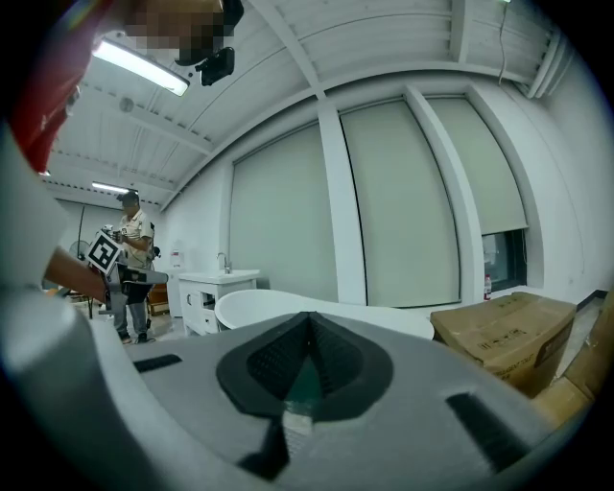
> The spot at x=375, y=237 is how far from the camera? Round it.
About 113 cm.
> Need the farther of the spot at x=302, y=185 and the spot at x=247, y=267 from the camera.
The spot at x=247, y=267, I'd say.
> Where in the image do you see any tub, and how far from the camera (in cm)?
x=287, y=308, 111 cm
